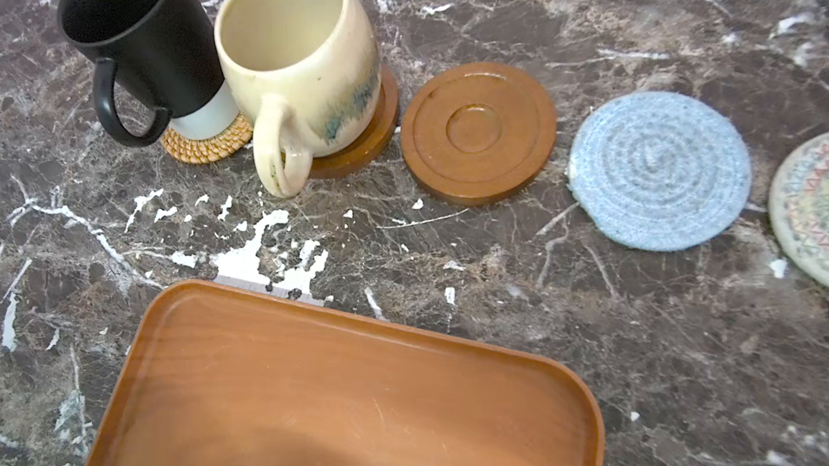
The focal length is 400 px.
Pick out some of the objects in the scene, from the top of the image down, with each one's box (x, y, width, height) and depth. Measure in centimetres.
brown wooden coaster: [401, 63, 155, 143]; 29.1 cm
brown wooden coaster: [309, 65, 90, 113]; 30.3 cm
light blue woven coaster: [568, 92, 183, 159]; 25.6 cm
brown wooden coaster: [161, 114, 92, 50]; 33.8 cm

